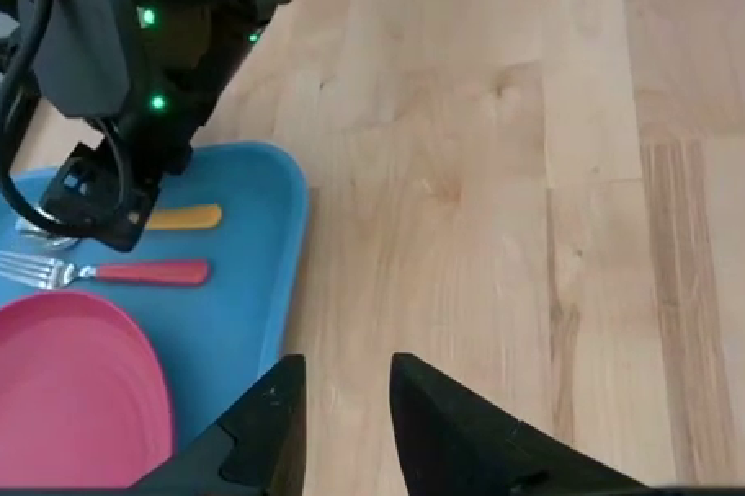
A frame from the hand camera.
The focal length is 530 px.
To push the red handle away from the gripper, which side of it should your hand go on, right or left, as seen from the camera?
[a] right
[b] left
a
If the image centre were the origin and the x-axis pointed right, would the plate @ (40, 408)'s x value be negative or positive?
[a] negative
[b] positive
a
